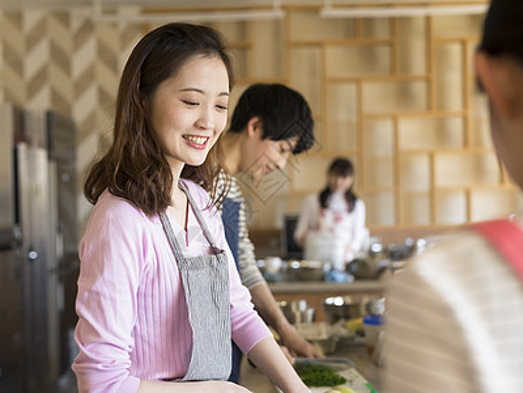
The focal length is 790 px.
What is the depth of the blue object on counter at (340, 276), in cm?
449.2
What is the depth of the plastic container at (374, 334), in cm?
247.5
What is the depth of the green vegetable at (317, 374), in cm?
201.8
